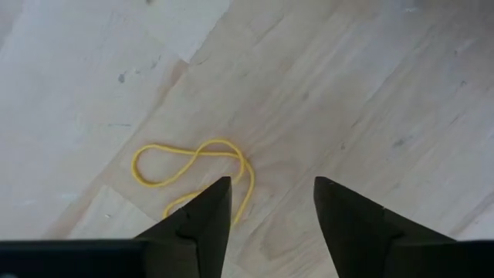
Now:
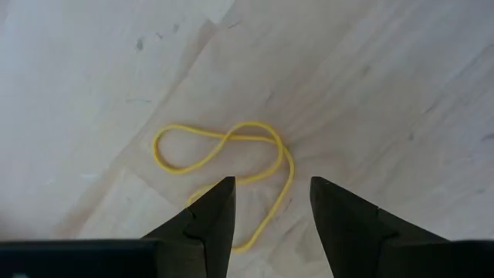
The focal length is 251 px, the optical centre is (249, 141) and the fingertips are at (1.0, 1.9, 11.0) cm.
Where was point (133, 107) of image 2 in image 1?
[114, 131]
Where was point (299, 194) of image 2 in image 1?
[260, 199]
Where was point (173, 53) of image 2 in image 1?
[150, 85]
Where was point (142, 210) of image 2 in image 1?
[121, 224]
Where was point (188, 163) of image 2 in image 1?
[164, 178]
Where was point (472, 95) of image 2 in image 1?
[383, 111]
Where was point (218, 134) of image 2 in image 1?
[190, 151]
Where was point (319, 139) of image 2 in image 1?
[272, 151]
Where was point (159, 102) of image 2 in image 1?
[138, 125]
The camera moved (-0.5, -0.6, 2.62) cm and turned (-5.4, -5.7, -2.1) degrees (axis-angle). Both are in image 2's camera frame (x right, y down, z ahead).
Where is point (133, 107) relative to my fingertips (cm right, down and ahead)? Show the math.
In image 1: (114, 131)
Lens distortion: small
Corrected for the turn = (114, 131) rotated by (5.4, 5.7, 2.1) degrees = (144, 104)
Parallax in x = 144 − 133 = 11 px
Pixels from centre = 144 − 249 = -105 px
Depth = (focal length × move right − pixels from centre × move ahead) / parallax = (251 × (-0.5) − (-105) × 2.62) / 11 = (-125.5 − (-275.1)) / 11 = 149.6 / 11 = 13.6 cm
Right of the camera = (x − centre x) × depth / focal length = (133 − 249) × 13.6 / 251 = -6.3 cm
Down from the camera = (y − centre y) × depth / focal length = (107 − 141) × 13.6 / 251 = -1.8 cm
From the fingertips = (right, down, depth) − fingertips = (-6.3, -1.8, 13.6) − (1.0, 1.9, 11.0) = (-7.3, -3.7, 2.6) cm
Between the fingers? no
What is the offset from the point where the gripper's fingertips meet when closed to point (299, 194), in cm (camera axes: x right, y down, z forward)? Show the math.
In image 1: (260, 199)
Lens distortion: small
Corrected for the turn = (260, 199) rotated by (5.4, 5.7, 2.1) degrees = (283, 176)
Parallax in y = 176 − 194 = -18 px
Pixels from centre = 176 − 141 = 35 px
Depth = (focal length × move down − pixels from centre × move ahead) / parallax = (251 × (-0.6) − 35 × 2.62) / (-18) = (-150.6 − 91.7) / (-18) = -242.3 / (-18) = 13.5 cm
Right of the camera = (x − centre x) × depth / focal length = (299 − 249) × 13.5 / 251 = 2.7 cm
Down from the camera = (y − centre y) × depth / focal length = (194 − 141) × 13.5 / 251 = 2.9 cm
From the fingertips = (right, down, depth) − fingertips = (2.7, 2.9, 13.5) − (1.0, 1.9, 11.0) = (1.7, 1.0, 2.5) cm
Between the fingers? no
